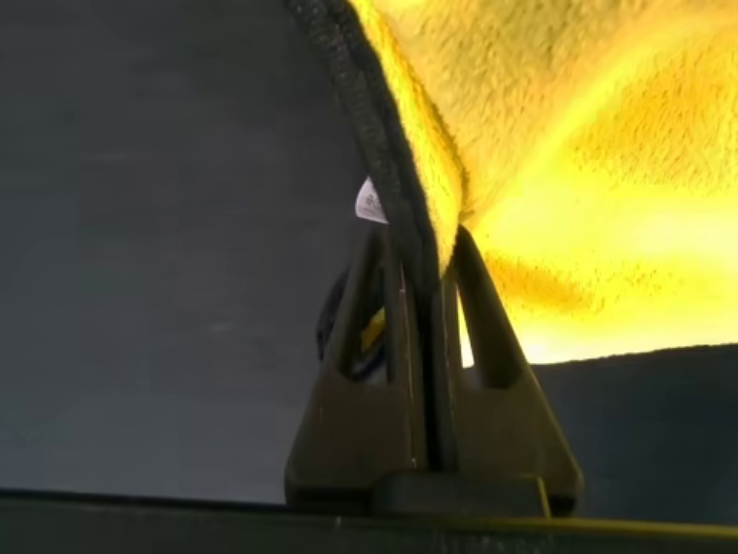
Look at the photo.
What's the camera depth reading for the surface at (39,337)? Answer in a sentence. From the viewpoint of this photo, the surface at (39,337) is 20.2 cm away.
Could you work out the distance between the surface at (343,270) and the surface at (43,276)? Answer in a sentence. The vector from the surface at (343,270) to the surface at (43,276) has a length of 11.6 cm.
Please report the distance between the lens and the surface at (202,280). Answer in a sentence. From the viewpoint of this photo, the surface at (202,280) is 18.0 cm away.
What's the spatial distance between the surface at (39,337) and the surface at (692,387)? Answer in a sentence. In the real scene, the surface at (39,337) and the surface at (692,387) are separated by 25.4 cm, point to point.
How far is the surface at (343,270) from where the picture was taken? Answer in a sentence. The distance between the lens and the surface at (343,270) is 17.2 cm.
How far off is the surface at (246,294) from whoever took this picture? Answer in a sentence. The estimated depth of the surface at (246,294) from the camera is 18.1 cm.
